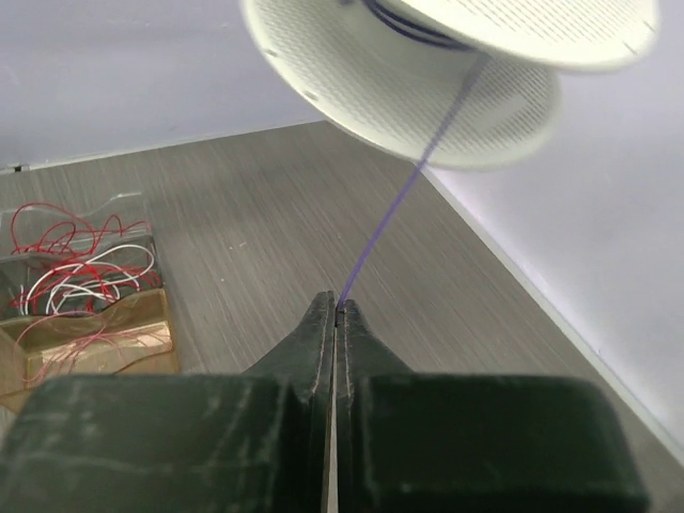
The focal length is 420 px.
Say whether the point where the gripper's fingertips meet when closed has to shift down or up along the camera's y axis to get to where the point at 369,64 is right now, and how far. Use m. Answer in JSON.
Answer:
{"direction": "up", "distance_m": 0.119}

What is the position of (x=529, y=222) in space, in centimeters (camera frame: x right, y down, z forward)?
(29.3, -5.2, 65.6)

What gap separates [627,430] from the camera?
0.532 metres

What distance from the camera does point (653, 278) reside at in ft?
1.708

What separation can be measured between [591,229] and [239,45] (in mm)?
621

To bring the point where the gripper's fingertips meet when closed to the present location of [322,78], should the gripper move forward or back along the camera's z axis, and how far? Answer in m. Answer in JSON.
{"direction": "forward", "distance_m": 0.058}

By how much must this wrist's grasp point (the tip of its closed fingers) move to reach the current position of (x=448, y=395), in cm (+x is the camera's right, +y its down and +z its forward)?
(1.1, -0.7, -11.6)

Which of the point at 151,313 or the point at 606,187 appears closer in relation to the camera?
the point at 151,313

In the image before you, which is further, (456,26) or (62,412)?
(456,26)

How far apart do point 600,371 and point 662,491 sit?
0.487ft

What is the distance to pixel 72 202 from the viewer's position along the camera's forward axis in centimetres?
59.1

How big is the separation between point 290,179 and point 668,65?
51.6cm

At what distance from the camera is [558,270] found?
2.086 ft

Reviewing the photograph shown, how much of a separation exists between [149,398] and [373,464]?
0.019 metres

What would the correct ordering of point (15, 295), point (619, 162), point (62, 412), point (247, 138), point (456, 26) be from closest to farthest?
point (62, 412) → point (456, 26) → point (15, 295) → point (619, 162) → point (247, 138)

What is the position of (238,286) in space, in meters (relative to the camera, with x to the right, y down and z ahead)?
(-0.139, 0.041, 0.557)

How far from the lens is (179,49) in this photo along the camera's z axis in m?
0.659

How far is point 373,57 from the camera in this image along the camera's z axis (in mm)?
223

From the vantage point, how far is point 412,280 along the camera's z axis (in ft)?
2.030

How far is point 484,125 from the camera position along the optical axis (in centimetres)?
22.4

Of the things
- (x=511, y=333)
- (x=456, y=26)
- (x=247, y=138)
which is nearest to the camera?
(x=456, y=26)

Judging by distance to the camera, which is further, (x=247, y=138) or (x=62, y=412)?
(x=247, y=138)

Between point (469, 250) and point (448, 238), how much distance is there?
0.128ft

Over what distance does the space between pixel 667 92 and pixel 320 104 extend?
0.456 m

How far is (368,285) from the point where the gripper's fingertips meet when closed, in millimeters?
451

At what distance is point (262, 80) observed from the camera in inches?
30.36

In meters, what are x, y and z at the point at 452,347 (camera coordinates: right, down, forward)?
(0.146, 0.123, 0.559)
